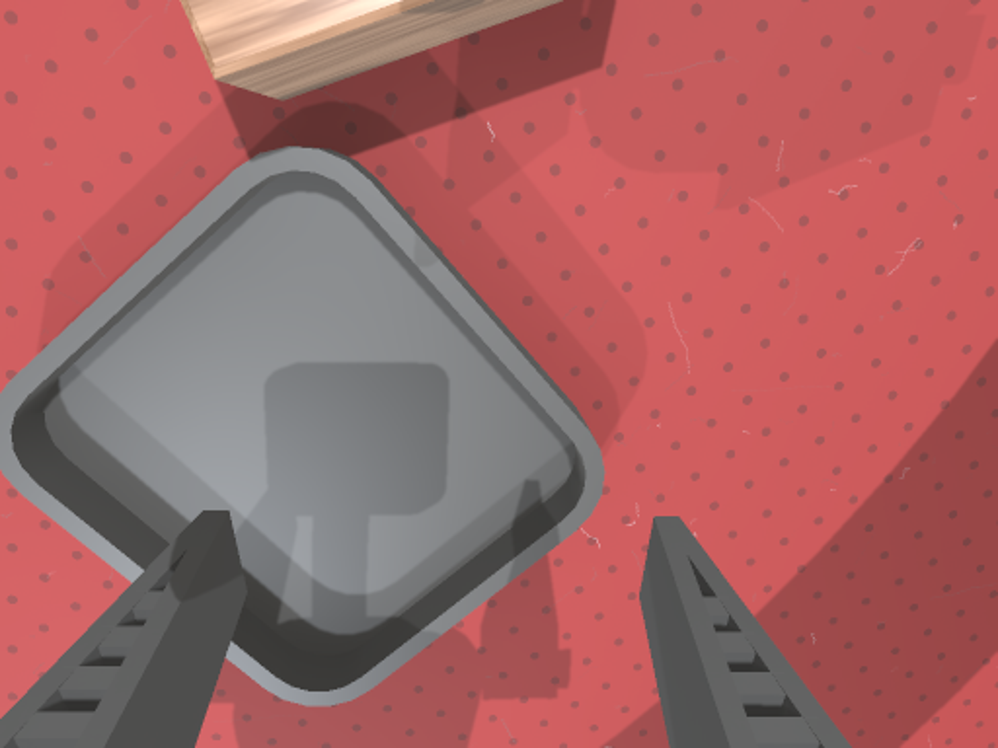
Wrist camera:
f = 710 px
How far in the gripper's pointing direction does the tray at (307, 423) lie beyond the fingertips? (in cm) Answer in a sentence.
The approach-axis offset between the TCP and the tray is 8.6 centimeters.
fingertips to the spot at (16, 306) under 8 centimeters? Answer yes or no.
no
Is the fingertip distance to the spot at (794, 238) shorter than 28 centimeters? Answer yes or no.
yes
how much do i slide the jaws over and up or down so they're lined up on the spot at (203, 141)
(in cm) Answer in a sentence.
To line the gripper up with the spot at (203, 141), it should move 6.6 centimeters left and 4.1 centimeters up.
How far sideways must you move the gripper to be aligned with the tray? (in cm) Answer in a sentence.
The left/right displacement of the tray relative to the tool tip is 4.6 centimeters left.
